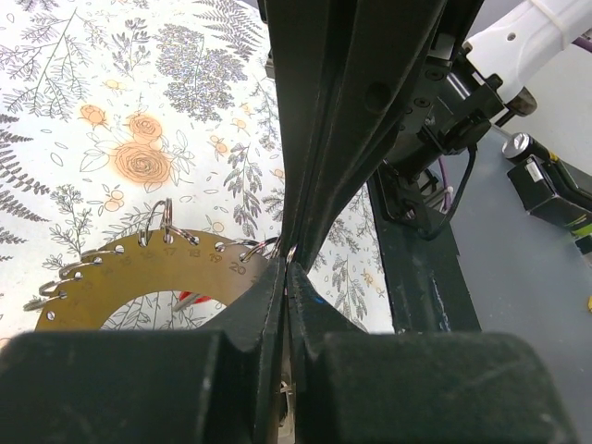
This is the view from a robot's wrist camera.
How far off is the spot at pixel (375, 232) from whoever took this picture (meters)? 0.38 m.
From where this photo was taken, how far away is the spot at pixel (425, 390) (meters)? 0.03 m.
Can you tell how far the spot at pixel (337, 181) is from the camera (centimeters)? 13 cm.
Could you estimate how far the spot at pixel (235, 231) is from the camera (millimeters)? 291 mm.
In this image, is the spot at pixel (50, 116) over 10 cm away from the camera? Yes.
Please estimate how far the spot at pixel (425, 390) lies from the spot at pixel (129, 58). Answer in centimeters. 39 cm.
